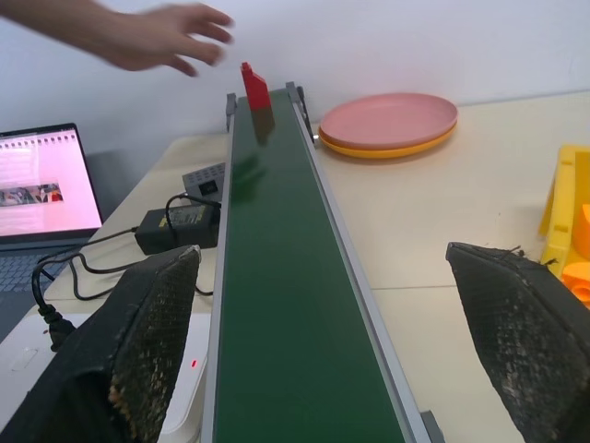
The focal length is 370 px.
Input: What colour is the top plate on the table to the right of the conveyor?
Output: Pink.
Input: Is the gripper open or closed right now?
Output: It's open.
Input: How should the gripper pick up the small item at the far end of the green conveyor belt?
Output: Line the jaws up on either side of it and close them gently so it doesn't tip over.
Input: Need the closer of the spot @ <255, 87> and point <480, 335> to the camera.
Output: Closer: point <480, 335>
